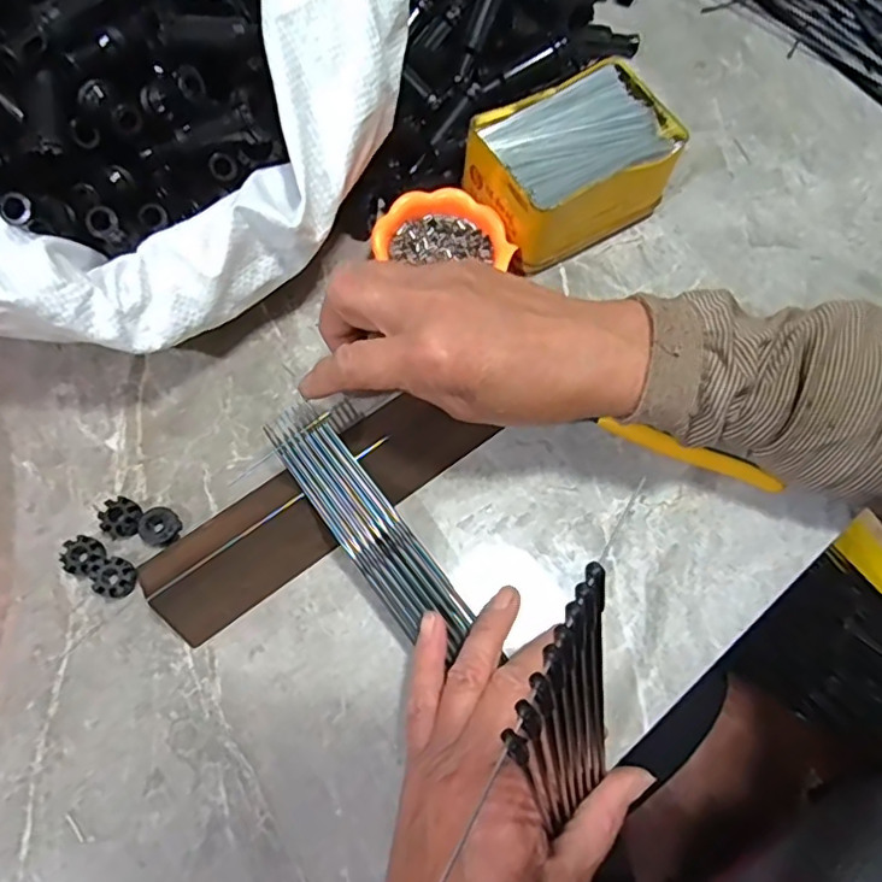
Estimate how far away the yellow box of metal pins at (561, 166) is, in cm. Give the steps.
Edge pixels: (475, 199), (661, 102)
True size ≈ 12.4 cm
Size in the image = √((661 − 475)² + (199 − 102)²) = 210 px
Focal length ≈ 670 px
Depth = focal length × true size / size in the image = 670 × 12.4 / 210 = 39.6 cm
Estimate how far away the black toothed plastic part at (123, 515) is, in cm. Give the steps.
Edge pixels: (97, 514), (143, 514)
True size ≈ 2.3 cm
Size in the image = 143 − 97 = 46 px
Depth = focal length × true size / size in the image = 670 × 2.3 / 46 = 33.5 cm
